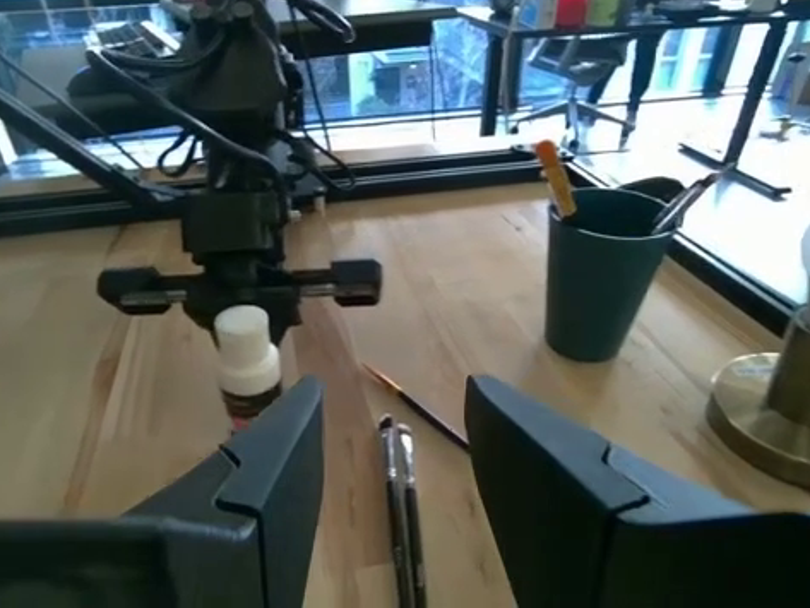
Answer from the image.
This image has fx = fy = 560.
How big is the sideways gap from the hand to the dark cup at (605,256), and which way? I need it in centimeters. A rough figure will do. Right: 15 cm
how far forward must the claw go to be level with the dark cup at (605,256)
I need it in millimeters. 237 mm
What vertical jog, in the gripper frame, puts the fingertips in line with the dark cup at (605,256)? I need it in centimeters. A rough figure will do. Down: 4 cm
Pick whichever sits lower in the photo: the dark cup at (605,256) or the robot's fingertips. The robot's fingertips
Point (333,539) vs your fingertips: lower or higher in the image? Lower
